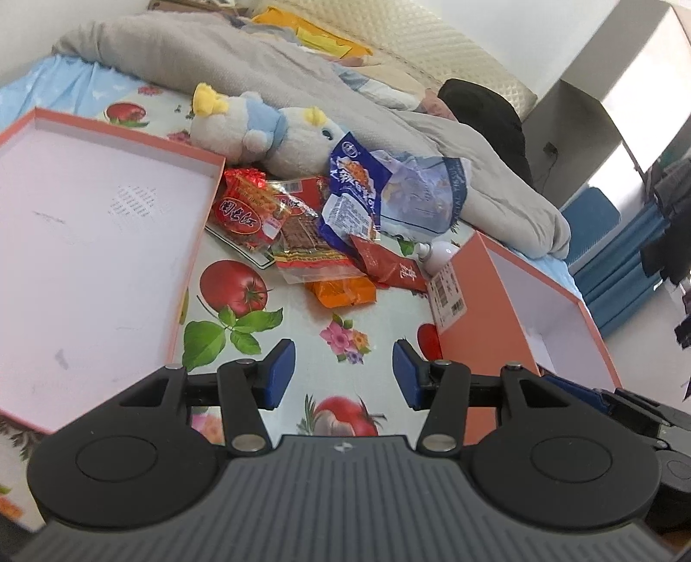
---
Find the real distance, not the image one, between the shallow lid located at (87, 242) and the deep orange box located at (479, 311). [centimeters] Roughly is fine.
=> 42cm
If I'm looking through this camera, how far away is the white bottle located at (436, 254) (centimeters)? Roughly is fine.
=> 47cm
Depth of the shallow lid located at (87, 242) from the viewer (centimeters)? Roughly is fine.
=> 23cm
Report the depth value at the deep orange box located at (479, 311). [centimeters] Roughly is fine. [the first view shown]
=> 35cm
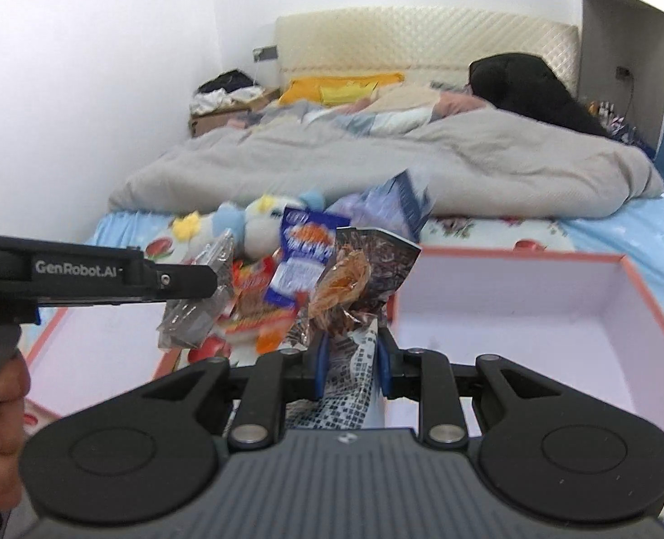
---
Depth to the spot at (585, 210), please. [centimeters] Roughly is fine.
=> 58cm
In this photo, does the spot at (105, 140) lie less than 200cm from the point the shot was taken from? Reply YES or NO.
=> YES
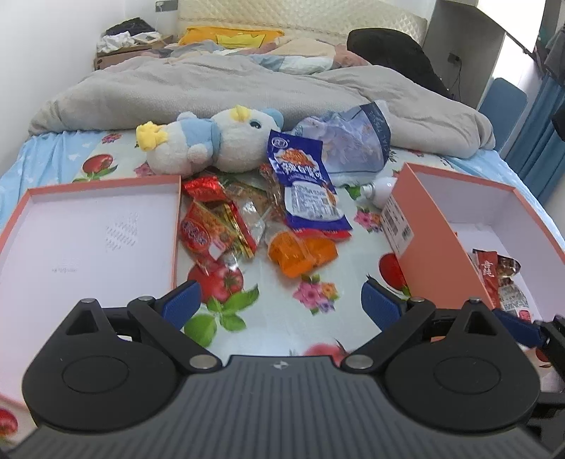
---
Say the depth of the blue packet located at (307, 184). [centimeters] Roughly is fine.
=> 40cm
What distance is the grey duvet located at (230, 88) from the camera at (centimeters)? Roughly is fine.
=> 58cm
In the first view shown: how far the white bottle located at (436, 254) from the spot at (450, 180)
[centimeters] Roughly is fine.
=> 13cm
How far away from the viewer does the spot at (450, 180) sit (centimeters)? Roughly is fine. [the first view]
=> 49cm
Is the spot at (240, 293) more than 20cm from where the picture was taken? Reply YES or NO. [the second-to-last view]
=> YES
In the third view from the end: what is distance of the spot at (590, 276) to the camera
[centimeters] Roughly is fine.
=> 207cm
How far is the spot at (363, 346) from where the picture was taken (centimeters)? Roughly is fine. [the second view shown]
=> 12cm
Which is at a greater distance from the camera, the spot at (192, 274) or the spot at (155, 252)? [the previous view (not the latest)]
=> the spot at (155, 252)
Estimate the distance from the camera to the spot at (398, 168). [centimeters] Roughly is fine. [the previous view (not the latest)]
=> 69cm
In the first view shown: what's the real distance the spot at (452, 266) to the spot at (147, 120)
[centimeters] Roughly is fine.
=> 50cm
